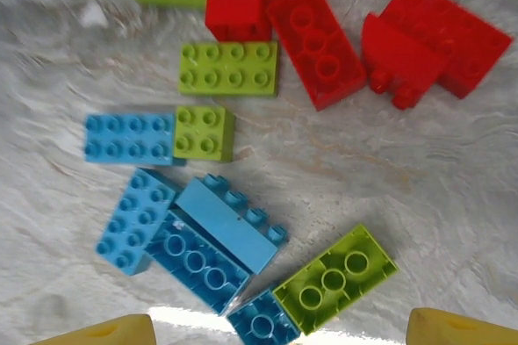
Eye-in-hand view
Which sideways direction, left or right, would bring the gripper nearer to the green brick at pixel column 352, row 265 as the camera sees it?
right
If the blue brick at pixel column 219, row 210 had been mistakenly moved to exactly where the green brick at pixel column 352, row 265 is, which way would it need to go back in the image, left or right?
left
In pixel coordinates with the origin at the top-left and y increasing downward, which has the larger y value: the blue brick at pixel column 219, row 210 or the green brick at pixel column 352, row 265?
the green brick
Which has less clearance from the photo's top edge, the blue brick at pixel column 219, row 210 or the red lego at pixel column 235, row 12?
the red lego
